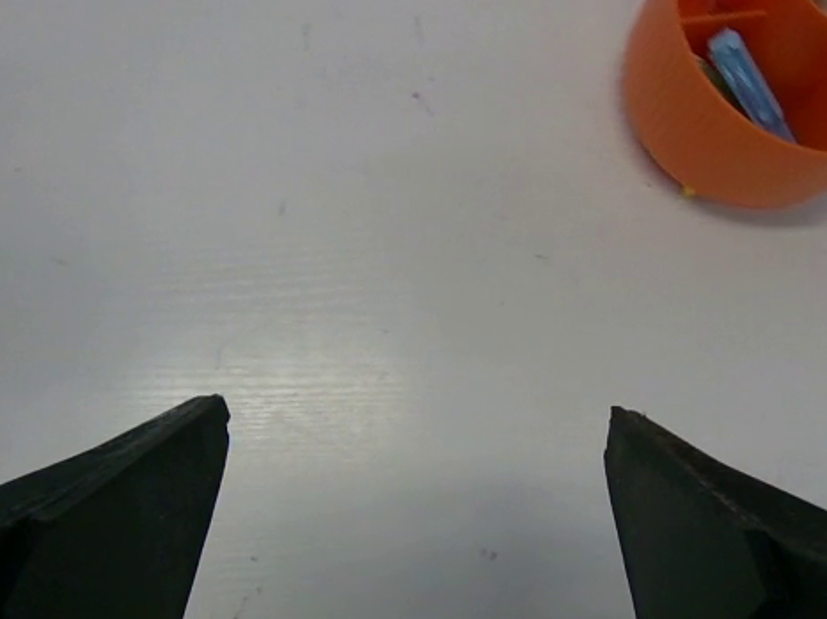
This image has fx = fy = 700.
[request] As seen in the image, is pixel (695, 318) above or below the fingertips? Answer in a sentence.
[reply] In the image, pixel (695, 318) is above the fingertips.
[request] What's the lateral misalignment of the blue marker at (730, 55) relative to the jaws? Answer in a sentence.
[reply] The arm's lateral step to align the jaws with the blue marker at (730, 55) is 13.4 centimeters to the right.
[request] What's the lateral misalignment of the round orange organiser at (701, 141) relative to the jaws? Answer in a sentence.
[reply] The arm's lateral step to align the jaws with the round orange organiser is 13.1 centimeters to the right.
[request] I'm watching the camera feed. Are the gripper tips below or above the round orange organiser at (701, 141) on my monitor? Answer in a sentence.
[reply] The gripper tips appear below the round orange organiser at (701, 141) in the picture.
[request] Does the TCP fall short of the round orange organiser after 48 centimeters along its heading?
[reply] no
